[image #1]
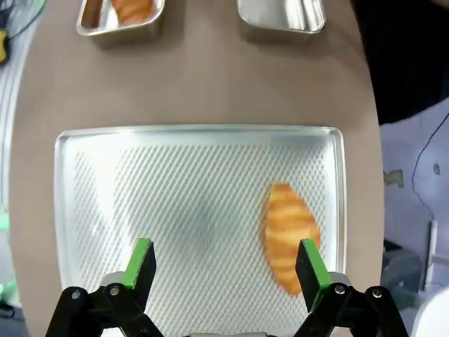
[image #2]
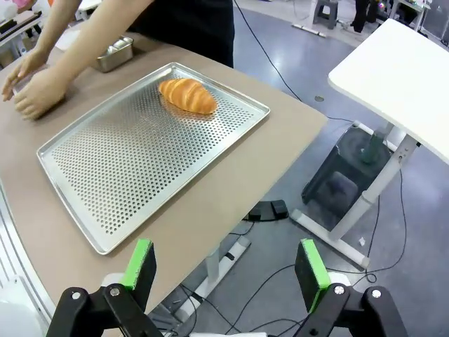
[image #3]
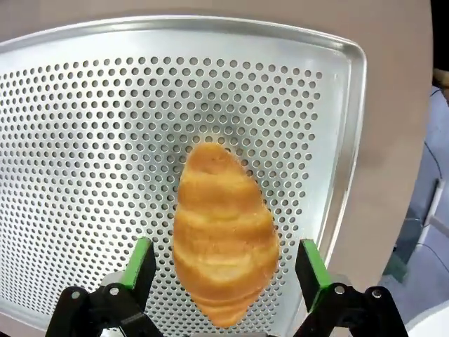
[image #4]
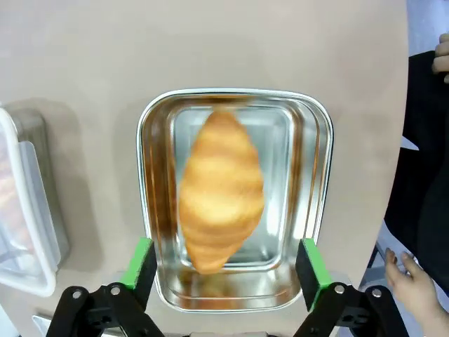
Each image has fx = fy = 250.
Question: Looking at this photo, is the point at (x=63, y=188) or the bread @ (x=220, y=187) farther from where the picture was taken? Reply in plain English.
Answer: That's the point at (x=63, y=188).

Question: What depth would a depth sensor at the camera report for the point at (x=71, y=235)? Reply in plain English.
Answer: 239 millimetres or so.

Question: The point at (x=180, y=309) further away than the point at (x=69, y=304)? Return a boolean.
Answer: True

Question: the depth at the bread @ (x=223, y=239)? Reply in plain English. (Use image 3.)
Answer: Approximately 134 millimetres.

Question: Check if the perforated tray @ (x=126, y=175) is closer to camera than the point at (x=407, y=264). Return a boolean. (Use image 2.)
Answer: True

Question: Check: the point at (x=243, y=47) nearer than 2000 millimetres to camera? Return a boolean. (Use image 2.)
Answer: False

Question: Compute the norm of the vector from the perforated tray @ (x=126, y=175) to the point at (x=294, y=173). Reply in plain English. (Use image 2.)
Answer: About 1252 millimetres, straight-line.

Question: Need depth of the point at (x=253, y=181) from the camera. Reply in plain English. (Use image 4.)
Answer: 179 millimetres.

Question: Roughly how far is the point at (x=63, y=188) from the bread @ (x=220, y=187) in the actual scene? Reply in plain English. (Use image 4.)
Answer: About 170 millimetres, straight-line.

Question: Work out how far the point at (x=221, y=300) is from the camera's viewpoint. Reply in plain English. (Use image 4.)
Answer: 216 millimetres from the camera.

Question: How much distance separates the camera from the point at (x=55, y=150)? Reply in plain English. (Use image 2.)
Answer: I'd say 448 millimetres.

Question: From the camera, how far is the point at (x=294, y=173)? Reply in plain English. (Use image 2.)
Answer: 1515 millimetres.

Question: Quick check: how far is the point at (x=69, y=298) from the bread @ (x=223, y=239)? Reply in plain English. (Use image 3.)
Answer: It comes to 84 millimetres.

